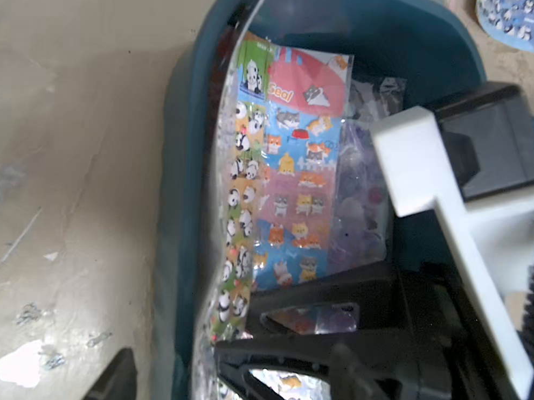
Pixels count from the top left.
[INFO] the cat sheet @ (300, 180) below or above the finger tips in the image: above
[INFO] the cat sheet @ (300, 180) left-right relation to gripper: right
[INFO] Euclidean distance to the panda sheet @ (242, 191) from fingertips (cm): 9
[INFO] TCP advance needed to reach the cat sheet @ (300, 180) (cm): 11
